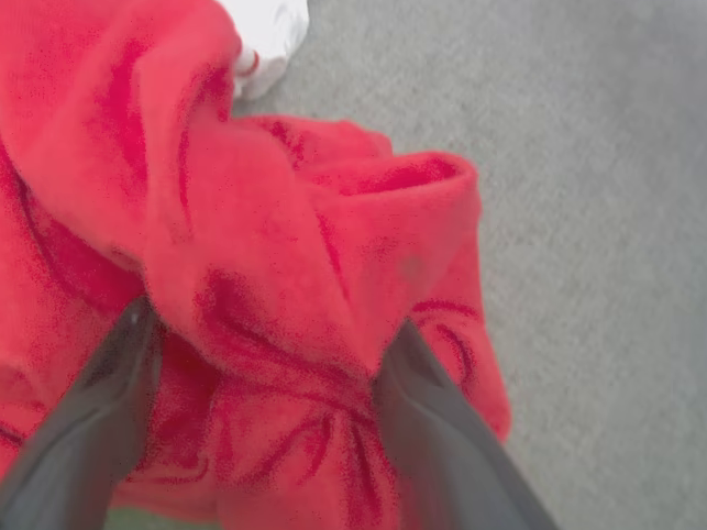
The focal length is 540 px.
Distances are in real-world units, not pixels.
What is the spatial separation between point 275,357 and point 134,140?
4.6cm

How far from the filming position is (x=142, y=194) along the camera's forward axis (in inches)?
3.45

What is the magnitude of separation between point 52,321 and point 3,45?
0.180 ft

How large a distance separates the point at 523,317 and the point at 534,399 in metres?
0.024

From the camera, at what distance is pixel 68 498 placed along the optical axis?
6.2 centimetres

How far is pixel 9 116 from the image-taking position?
90mm

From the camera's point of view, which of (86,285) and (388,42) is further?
(388,42)

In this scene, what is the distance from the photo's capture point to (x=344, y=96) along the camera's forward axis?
187mm

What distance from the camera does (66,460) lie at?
0.064 meters

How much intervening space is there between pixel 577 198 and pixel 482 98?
5.0cm

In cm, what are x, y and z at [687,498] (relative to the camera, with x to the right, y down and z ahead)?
(9.1, 6.4, 15.6)

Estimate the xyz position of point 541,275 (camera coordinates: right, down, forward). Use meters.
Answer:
(0.058, 0.003, 0.175)

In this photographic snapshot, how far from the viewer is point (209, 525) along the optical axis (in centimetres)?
11.2

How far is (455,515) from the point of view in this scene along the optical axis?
2.69 inches

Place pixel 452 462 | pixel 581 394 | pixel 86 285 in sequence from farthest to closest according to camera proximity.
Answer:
pixel 581 394 → pixel 86 285 → pixel 452 462

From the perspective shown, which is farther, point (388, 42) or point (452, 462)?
point (388, 42)

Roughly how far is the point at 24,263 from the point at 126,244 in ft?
0.064

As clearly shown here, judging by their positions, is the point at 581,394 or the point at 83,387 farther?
the point at 581,394

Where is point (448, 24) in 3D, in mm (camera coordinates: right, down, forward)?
(38, -98, 226)

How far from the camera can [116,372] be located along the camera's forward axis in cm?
7.9

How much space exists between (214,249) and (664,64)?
0.830 feet

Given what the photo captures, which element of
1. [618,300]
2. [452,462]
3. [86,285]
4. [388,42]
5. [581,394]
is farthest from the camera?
[388,42]

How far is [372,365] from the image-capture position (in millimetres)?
89
